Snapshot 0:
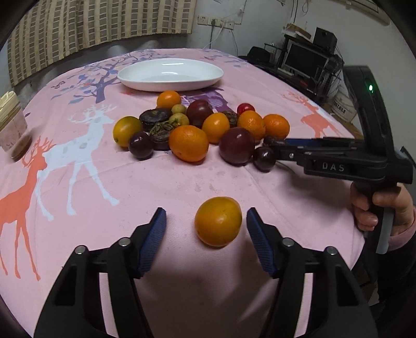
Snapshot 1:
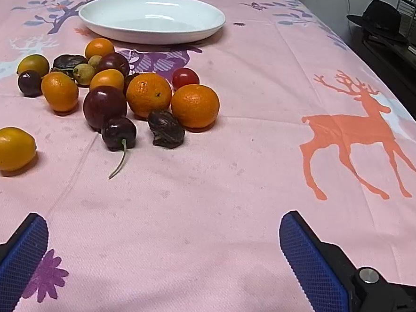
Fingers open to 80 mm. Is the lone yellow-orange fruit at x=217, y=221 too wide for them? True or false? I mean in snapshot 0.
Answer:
false
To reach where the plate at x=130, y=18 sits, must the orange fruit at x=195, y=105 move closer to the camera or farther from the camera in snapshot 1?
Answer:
farther
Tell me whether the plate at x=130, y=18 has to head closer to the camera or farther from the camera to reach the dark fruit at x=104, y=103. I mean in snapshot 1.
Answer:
closer
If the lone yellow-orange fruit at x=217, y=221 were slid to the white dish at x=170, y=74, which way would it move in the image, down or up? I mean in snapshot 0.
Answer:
up
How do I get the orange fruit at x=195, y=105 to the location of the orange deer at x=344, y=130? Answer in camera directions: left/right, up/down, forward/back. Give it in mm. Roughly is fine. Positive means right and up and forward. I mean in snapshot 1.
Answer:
+172, -22, +20
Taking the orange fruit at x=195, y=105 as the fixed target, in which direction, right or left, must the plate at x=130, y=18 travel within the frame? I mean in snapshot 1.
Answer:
right
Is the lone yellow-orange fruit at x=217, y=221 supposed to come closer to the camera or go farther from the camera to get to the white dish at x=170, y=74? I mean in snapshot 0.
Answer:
farther
